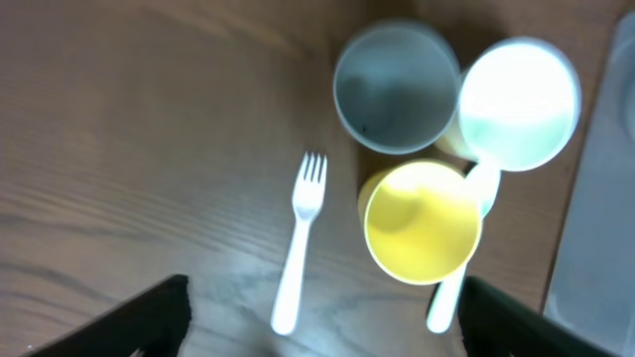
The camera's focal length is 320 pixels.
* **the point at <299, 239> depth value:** 11.0in.
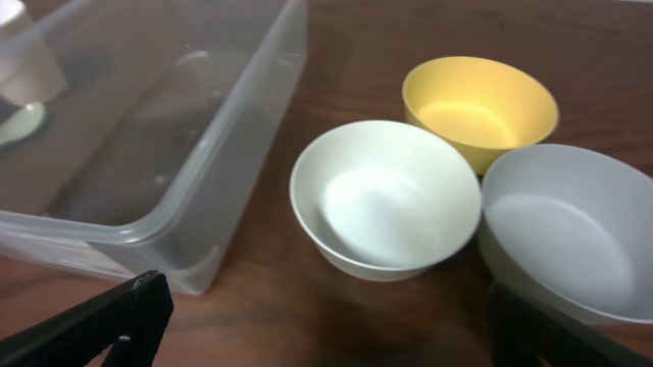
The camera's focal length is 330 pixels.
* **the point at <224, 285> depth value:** 8.7in.
